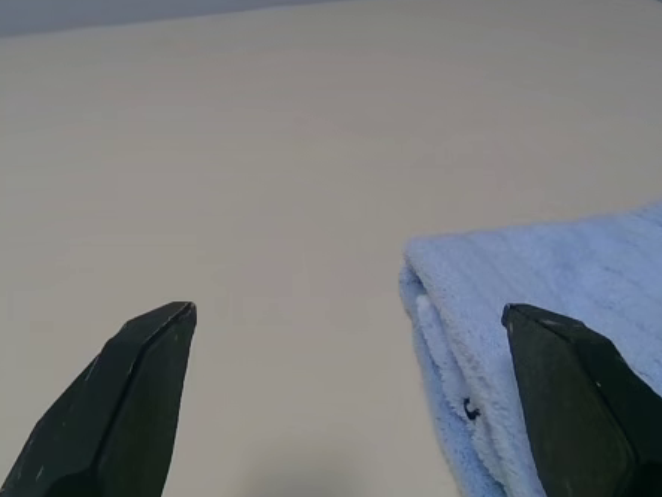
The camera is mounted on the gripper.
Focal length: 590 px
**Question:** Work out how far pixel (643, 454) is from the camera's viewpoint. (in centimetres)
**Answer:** 7.7 centimeters

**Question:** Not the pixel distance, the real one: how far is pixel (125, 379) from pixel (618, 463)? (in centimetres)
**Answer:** 7.1 centimeters

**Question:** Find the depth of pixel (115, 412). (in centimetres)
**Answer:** 8.0 centimeters

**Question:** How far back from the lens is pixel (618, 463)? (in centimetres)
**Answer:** 8.1 centimeters

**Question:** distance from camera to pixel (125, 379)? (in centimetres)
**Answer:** 8.6 centimeters

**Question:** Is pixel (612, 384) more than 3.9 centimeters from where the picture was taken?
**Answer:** yes

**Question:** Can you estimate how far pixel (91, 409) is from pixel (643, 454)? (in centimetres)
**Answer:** 7.4 centimeters

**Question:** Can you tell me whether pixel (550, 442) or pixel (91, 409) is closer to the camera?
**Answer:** pixel (91, 409)

